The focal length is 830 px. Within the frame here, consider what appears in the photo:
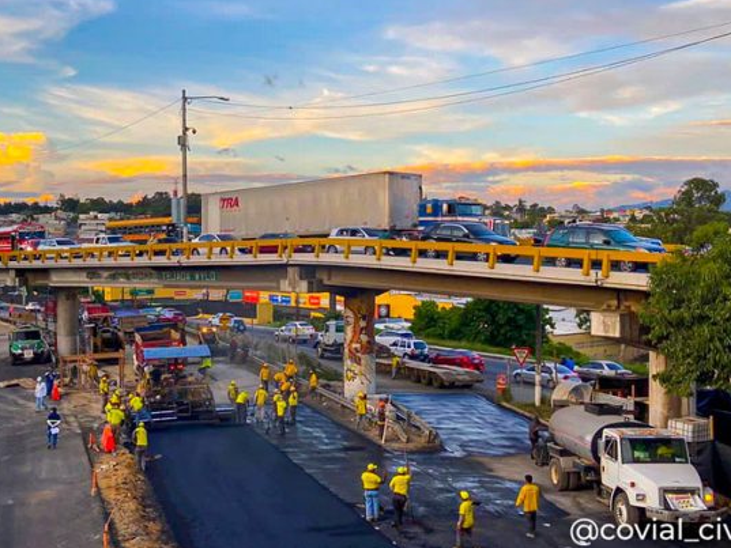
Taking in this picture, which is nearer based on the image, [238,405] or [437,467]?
[437,467]

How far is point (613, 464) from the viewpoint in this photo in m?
19.6

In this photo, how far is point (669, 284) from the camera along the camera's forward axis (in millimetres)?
21220

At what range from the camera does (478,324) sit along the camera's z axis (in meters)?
68.5

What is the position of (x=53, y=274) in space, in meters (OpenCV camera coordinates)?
(-19.25, 0.00, 50.11)

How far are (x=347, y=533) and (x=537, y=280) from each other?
445 inches

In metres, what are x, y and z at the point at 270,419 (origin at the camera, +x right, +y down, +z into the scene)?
(-3.56, 5.43, 30.71)

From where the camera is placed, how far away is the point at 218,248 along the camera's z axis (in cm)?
3916

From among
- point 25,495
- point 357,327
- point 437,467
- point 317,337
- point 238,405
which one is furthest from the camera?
point 317,337

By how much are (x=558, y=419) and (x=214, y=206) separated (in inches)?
1100

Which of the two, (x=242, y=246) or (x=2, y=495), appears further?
(x=242, y=246)

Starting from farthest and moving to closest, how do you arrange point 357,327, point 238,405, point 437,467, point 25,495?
point 357,327
point 238,405
point 437,467
point 25,495

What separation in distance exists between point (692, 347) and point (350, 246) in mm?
15969

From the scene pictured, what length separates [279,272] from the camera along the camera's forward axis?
1487 inches

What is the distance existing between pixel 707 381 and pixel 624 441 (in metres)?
3.07

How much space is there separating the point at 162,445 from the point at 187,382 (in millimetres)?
5917

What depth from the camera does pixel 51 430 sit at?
25859 millimetres

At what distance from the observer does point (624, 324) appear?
2491 centimetres

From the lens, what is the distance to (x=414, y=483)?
75.0 feet

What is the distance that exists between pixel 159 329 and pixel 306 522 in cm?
2561

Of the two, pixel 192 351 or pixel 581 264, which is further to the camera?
pixel 192 351

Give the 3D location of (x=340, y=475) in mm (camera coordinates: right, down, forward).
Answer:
(-703, 5708, 23469)

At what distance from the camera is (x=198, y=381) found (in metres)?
33.0
